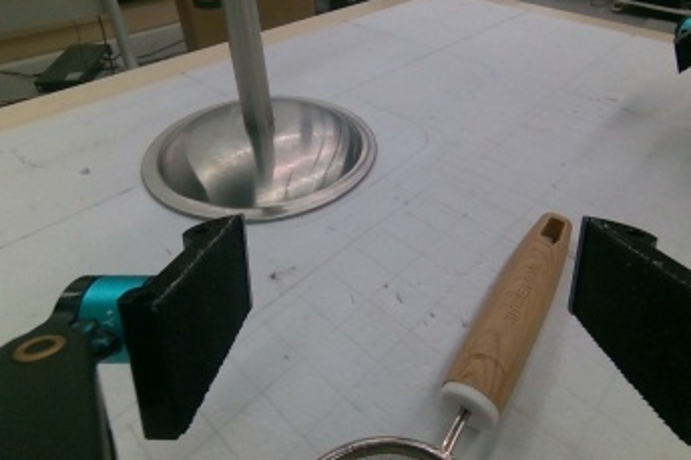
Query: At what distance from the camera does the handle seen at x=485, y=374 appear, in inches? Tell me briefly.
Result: About 5.7 inches.
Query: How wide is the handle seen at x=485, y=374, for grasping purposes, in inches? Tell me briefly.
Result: Best guess: 0.8 inches.
